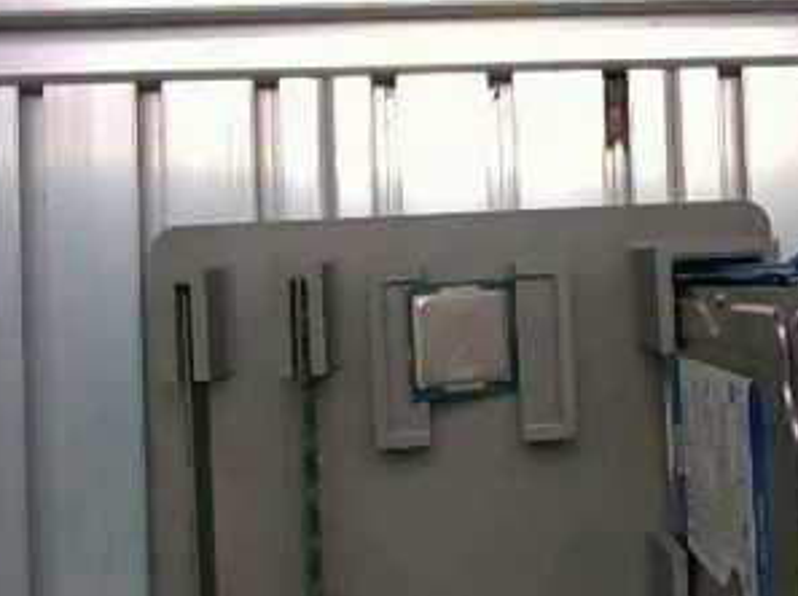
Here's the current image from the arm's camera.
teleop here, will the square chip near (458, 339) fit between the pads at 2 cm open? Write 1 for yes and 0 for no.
0

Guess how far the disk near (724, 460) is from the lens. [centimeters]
27.7 cm

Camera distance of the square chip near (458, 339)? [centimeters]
34.6 cm

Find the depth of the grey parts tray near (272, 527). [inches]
13.8 in

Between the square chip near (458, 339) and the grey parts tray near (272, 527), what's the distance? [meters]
0.088 m

